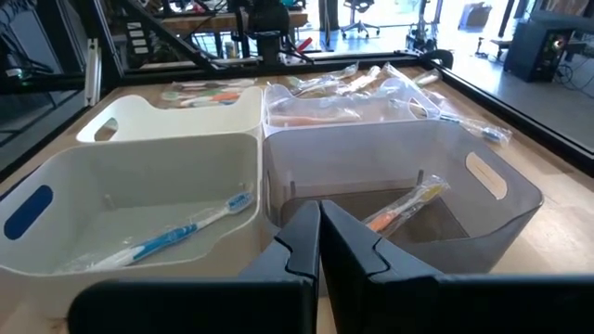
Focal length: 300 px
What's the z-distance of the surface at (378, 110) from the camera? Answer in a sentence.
The surface at (378, 110) lies at roughly 1.6 ft from the camera.
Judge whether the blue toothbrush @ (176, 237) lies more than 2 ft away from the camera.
no
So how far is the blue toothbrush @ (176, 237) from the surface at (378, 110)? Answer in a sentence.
Taking depth into account, the blue toothbrush @ (176, 237) and the surface at (378, 110) are 1.2 ft apart.
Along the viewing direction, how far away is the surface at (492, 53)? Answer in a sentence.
The picture puts the surface at (492, 53) at a depth of 11.4 ft.
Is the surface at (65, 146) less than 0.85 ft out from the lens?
no
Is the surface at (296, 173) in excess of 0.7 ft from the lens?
yes
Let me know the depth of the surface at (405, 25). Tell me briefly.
The surface at (405, 25) is at a depth of 12.0 ft.
